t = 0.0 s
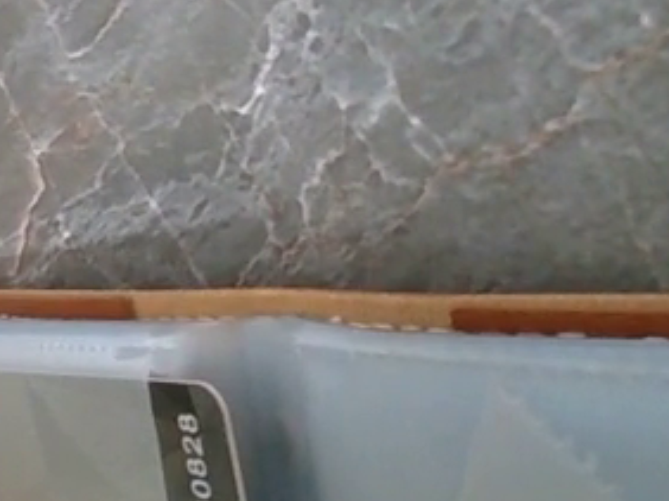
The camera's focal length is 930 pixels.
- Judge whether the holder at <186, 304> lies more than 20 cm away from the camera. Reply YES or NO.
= NO.
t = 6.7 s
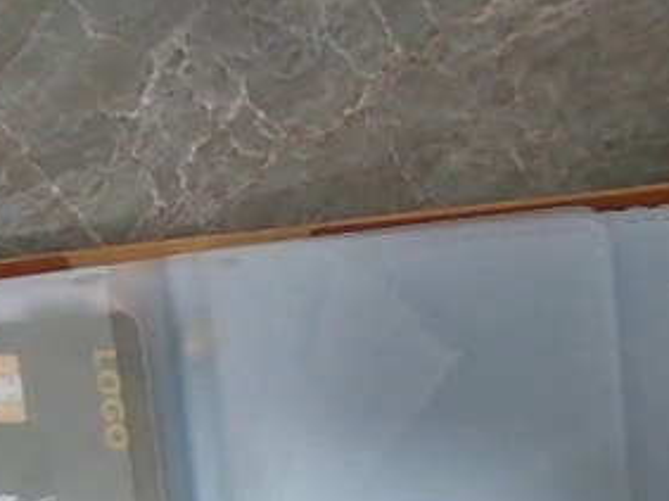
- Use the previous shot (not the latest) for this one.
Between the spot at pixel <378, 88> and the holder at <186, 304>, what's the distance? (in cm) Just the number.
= 3.5
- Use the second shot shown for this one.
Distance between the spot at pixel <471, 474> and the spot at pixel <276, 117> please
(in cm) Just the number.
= 5.6
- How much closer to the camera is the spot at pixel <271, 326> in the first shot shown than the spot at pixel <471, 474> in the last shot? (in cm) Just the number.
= 2.5
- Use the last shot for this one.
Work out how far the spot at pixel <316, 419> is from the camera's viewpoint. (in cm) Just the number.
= 12.4
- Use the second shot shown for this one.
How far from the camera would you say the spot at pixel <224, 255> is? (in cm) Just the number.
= 12.9
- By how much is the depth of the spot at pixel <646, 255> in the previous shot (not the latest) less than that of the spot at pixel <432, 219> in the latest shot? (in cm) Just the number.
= 5.0
